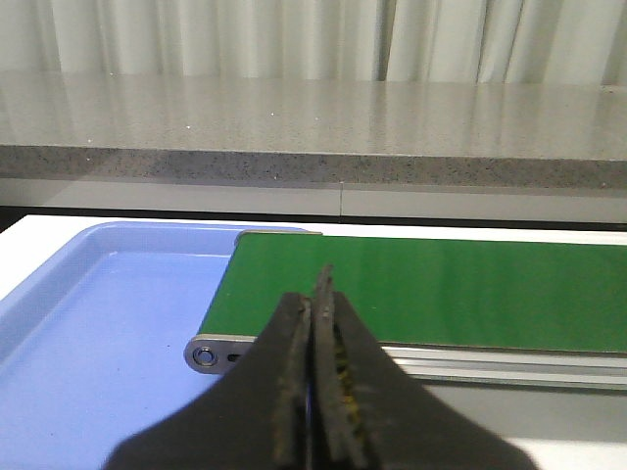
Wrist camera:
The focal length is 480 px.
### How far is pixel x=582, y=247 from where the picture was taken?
That's 42.7cm.

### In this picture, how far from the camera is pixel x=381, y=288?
About 36.2cm from the camera.

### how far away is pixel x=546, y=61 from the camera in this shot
About 117.3cm from the camera.

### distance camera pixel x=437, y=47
The camera is 115.2cm from pixel x=437, y=47.

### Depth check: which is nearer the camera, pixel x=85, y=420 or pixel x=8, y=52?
Going with pixel x=85, y=420.

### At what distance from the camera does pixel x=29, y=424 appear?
31.9cm.

